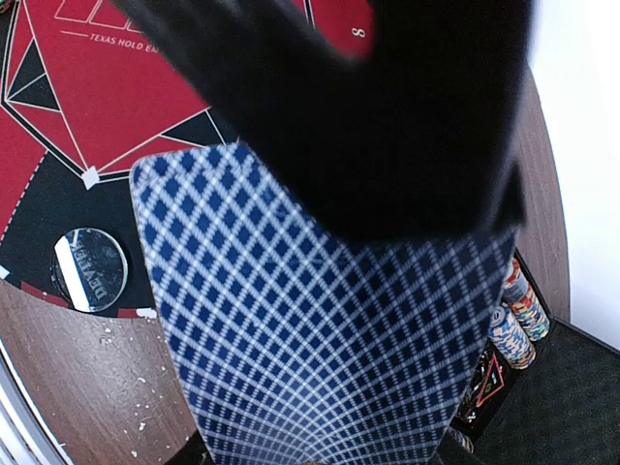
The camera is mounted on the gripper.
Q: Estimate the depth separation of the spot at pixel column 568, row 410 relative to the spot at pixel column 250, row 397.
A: 0.235 metres
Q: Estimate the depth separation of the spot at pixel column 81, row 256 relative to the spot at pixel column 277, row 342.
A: 0.140 metres
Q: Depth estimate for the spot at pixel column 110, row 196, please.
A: 0.206 metres
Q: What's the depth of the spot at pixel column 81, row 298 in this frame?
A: 0.196 metres
